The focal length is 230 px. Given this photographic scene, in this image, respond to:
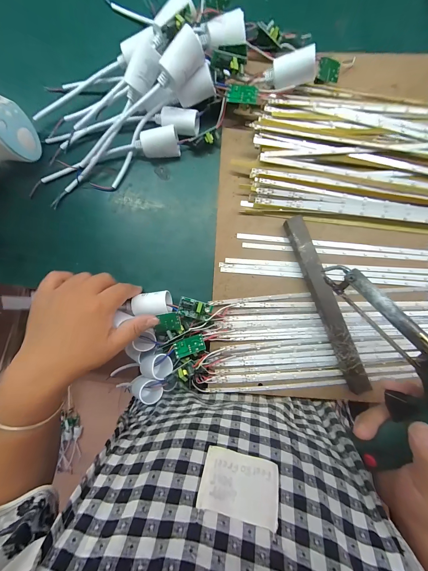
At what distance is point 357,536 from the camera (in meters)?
0.148

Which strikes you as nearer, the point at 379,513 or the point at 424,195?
the point at 379,513

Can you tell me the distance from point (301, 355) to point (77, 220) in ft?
1.110

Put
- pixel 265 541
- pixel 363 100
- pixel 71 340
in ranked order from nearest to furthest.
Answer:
pixel 265 541, pixel 71 340, pixel 363 100

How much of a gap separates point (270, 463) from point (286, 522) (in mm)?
35

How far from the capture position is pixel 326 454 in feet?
0.644

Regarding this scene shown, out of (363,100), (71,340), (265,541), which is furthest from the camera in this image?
(363,100)

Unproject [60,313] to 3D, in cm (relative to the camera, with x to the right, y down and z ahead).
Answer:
(-14.6, 2.8, 22.2)

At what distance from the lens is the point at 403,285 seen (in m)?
0.279

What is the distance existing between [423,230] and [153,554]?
0.399 meters

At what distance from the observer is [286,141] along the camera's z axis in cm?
27.4

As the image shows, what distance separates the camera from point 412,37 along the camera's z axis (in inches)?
11.78

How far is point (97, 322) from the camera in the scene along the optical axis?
0.735 ft

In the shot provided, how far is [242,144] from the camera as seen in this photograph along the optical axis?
0.307m

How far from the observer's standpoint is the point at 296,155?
0.895 feet

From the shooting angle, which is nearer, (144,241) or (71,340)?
(71,340)

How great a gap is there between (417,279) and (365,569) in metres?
0.279

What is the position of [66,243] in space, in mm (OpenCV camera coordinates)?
(-194, -54, 311)

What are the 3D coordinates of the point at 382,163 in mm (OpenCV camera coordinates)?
(191, -137, 265)

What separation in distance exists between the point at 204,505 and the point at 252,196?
0.304 m

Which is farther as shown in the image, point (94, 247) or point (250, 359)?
point (94, 247)

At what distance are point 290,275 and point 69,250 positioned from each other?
0.944ft

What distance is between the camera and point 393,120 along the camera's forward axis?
0.266 metres
